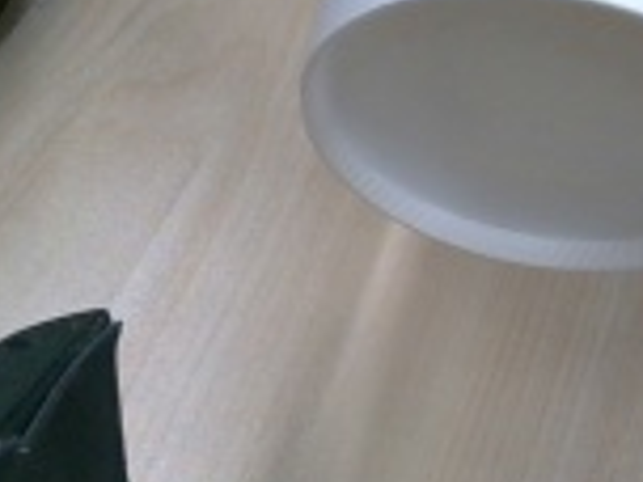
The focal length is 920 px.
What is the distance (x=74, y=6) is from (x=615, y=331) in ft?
0.446

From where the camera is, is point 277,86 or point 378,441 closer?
point 378,441

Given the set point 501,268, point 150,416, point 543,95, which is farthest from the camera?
point 501,268

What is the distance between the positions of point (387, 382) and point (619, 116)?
9.1 cm

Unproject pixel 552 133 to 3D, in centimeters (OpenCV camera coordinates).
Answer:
(2.5, -1.1, 9.7)

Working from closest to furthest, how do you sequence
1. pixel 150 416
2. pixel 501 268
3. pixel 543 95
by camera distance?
1. pixel 543 95
2. pixel 150 416
3. pixel 501 268

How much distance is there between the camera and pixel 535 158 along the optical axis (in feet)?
0.337

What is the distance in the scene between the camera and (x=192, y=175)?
190 millimetres

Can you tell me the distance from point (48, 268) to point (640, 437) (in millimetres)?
117

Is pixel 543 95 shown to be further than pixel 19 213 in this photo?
No

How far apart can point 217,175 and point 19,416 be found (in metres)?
0.119

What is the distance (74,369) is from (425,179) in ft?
0.166

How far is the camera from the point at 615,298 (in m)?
0.186

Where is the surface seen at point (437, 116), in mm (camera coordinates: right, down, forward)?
(13, -13, 101)

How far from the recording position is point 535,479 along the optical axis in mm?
164

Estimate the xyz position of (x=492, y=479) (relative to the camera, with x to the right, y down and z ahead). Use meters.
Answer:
(0.031, 0.044, 0.163)

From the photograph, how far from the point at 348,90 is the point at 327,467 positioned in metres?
0.084

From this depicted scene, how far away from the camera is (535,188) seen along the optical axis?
0.355 feet

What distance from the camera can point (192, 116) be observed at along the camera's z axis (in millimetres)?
197

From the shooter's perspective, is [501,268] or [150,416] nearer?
[150,416]

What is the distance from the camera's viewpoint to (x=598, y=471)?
0.546ft

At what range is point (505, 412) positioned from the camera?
170 mm

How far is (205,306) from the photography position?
17.5 cm
